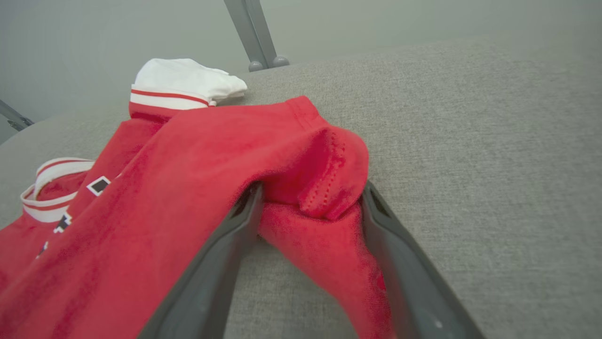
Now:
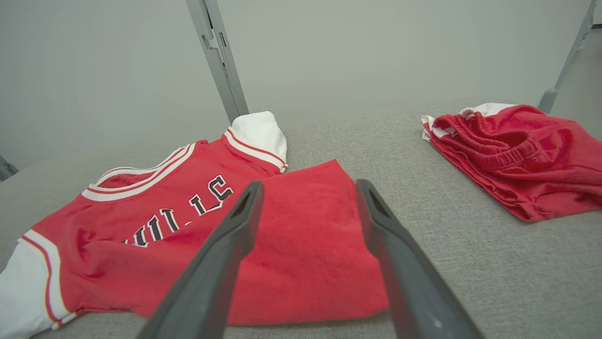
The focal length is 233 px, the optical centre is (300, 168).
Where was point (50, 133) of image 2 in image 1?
[51, 83]
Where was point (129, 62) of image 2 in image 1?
out of view
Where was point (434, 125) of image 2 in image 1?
out of view
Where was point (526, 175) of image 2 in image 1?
out of view
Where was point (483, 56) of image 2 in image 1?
out of view
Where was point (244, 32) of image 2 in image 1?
out of view
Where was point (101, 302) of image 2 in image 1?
out of view
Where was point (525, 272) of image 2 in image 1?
out of view
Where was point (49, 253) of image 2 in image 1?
out of view
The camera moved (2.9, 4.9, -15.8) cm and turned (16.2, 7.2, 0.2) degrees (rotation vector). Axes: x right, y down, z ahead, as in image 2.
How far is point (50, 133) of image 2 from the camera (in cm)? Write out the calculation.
Match in image 1: (51, 83)
Lens distortion: too large to triangulate
Depth by eye ≈ 79.8 cm
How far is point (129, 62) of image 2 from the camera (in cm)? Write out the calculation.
Match in image 1: out of view, so can't triangulate
Depth by eye ≈ 65.9 cm
